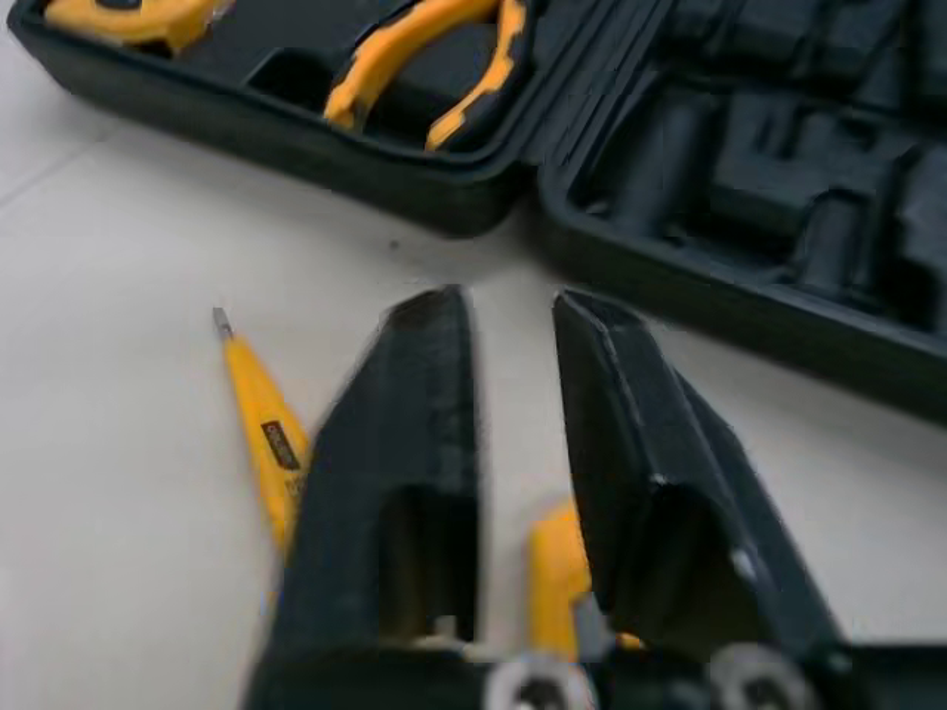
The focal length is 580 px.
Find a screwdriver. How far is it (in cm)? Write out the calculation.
Location: (277, 440)
Opposite edges: (245, 431), (296, 417)
Size in pixels = √((296 − 245)² + (431 − 417)²) = 53 px
Real size ≈ 1.4 cm
Distance from the camera = focal length × real size ÷ size in pixels = 580 × 1.4 ÷ 53 = 15.3 cm
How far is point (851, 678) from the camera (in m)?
0.048
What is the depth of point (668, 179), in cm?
18.2
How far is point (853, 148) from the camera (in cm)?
18.6
